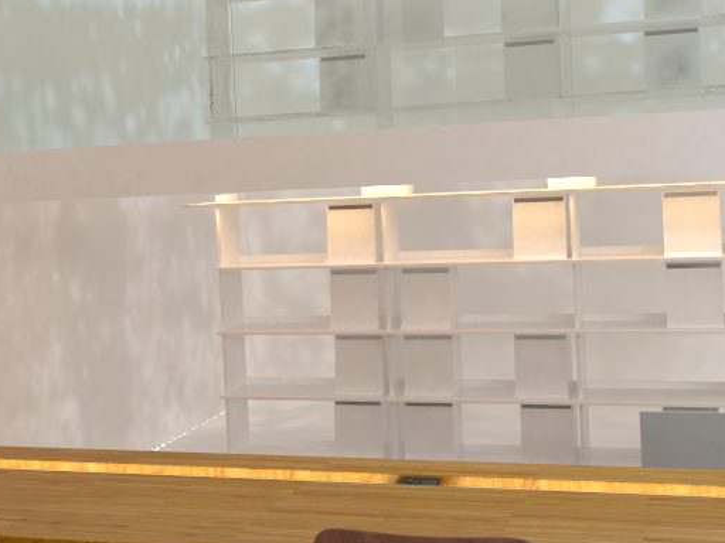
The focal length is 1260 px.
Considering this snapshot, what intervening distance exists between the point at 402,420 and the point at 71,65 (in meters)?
2.48

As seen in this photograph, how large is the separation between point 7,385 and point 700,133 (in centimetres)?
403

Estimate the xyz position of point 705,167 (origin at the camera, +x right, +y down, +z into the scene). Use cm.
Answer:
(122, -38, 464)

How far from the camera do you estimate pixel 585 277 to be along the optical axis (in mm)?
10094

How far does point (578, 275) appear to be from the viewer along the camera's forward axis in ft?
20.0

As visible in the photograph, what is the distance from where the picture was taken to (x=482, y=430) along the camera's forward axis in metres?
9.14

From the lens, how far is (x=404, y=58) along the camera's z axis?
498 cm

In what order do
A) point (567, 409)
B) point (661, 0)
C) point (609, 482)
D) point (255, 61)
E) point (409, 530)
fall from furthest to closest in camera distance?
point (567, 409)
point (255, 61)
point (661, 0)
point (609, 482)
point (409, 530)

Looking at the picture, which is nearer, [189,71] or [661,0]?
[661,0]

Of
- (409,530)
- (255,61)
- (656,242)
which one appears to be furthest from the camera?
(656,242)

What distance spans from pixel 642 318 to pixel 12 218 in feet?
11.2

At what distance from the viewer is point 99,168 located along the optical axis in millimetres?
5225

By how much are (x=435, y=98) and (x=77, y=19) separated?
1.61 meters

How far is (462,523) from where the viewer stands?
8.25ft

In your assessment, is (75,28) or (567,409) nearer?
(75,28)

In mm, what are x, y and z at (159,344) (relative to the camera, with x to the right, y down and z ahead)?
(-1445, 520, 8884)

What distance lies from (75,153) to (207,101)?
61 cm

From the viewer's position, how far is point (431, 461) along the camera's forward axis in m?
3.04

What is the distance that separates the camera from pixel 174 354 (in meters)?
9.15

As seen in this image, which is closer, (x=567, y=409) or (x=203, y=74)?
(x=203, y=74)

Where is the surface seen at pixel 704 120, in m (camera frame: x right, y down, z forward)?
(1.22, -0.54, 4.63)

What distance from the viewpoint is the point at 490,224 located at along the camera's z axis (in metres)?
10.2

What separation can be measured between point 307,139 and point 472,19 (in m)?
0.79
